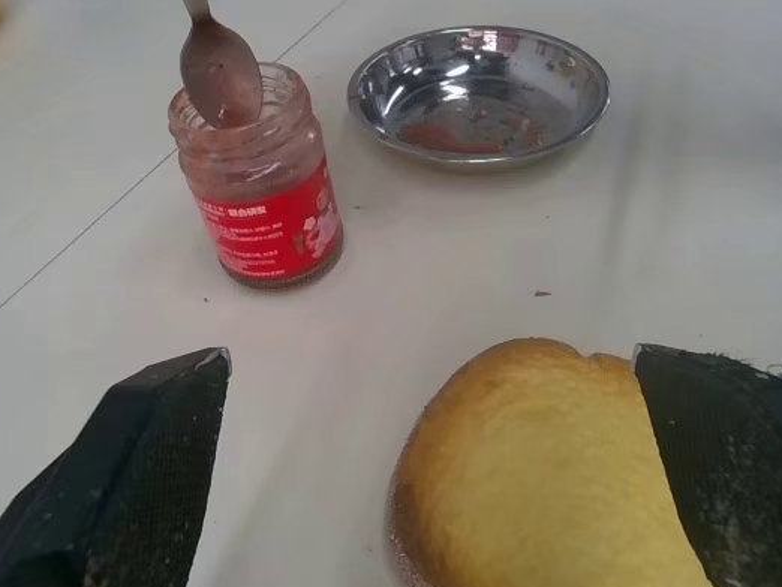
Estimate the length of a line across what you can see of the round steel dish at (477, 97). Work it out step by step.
Real span ≈ 13.8 cm
Edge pixels: (346, 97), (608, 97)
Span in the image = 608 - 346 = 262 px
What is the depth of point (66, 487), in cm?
6.2
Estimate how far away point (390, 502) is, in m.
0.19
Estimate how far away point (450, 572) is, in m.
0.16
